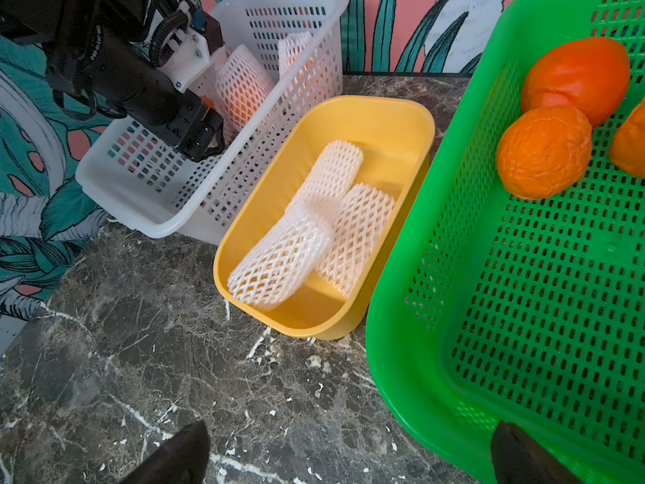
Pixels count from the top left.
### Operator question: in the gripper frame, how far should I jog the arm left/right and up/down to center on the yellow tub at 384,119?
Right 3.8 centimeters, up 8.2 centimeters

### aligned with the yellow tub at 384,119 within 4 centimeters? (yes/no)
No

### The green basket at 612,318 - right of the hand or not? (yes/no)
Yes

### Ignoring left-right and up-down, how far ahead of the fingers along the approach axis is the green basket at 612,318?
12.4 centimeters

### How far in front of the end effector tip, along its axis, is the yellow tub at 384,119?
29.5 centimeters

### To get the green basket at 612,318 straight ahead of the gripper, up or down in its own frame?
Down

